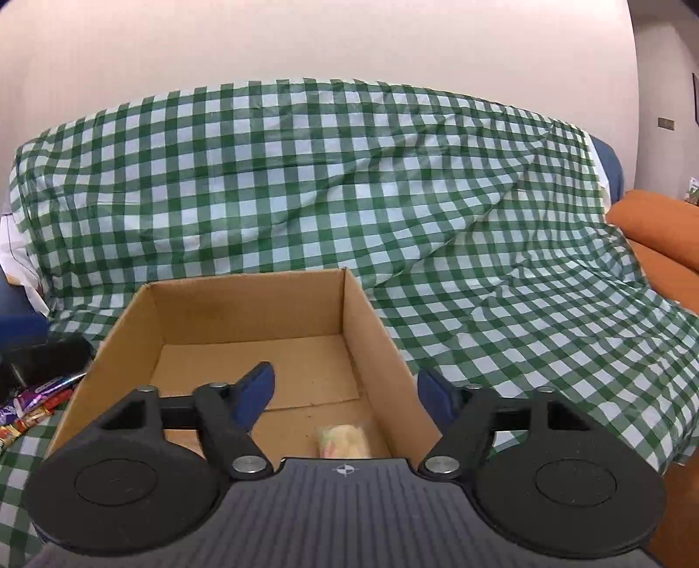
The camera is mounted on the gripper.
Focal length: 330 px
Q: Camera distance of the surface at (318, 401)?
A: 353 mm
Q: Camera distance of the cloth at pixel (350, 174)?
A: 648 mm
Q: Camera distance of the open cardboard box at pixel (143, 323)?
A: 357 mm
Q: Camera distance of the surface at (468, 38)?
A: 703 mm
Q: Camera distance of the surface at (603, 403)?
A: 341 mm
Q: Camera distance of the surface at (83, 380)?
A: 210 mm
